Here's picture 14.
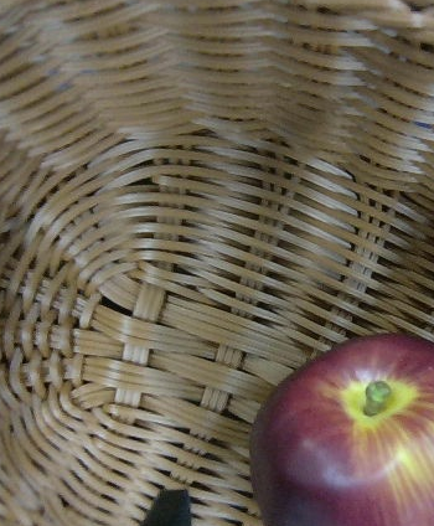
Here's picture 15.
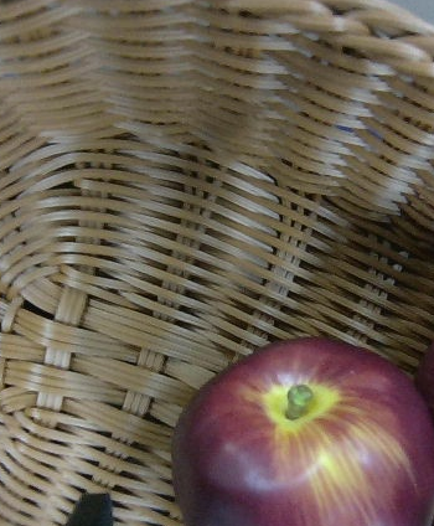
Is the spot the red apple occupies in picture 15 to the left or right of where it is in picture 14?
Left.
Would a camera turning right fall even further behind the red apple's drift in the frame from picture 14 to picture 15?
Yes.
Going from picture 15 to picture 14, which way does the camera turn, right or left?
Left.
